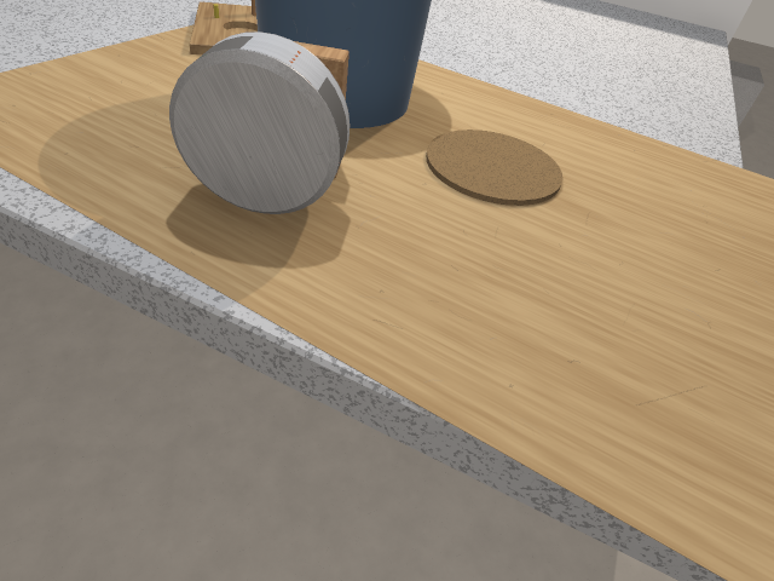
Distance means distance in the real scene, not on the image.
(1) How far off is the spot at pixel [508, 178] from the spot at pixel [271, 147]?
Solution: 162 millimeters
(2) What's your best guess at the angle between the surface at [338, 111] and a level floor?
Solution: 66°
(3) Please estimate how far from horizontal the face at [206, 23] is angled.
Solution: 0°
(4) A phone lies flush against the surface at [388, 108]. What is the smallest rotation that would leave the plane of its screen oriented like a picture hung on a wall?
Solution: 4°
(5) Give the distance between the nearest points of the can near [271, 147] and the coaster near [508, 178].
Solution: 76 millimeters
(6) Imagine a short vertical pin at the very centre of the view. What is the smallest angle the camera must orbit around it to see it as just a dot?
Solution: 48°
